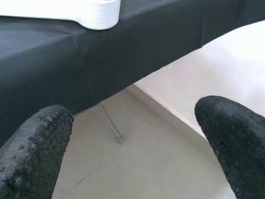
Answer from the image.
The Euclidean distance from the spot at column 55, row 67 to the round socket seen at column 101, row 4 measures 9.5 centimetres.
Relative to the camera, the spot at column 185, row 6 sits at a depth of 34.9 centimetres.
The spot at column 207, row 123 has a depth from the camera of 9.7 centimetres.
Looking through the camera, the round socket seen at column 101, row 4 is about 25.6 centimetres away.
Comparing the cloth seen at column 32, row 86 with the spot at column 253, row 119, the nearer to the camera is the spot at column 253, row 119.
